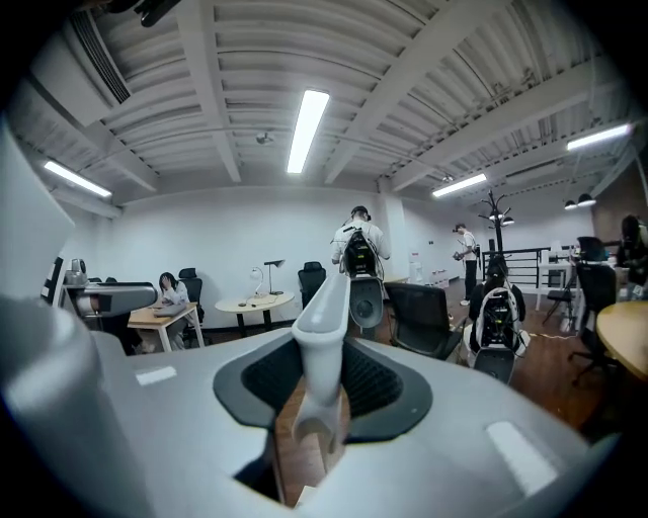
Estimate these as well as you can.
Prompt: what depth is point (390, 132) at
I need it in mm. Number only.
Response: 1799

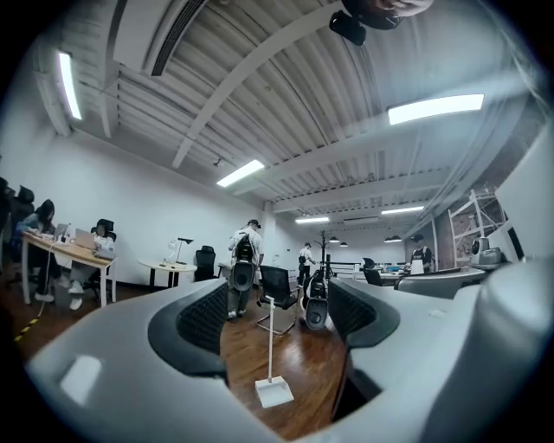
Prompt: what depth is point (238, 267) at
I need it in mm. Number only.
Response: 1920

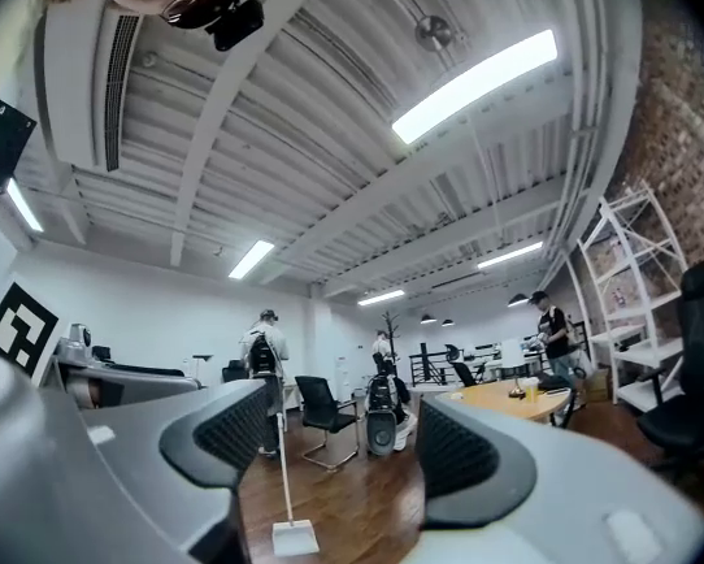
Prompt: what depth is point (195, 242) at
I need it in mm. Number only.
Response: 2595

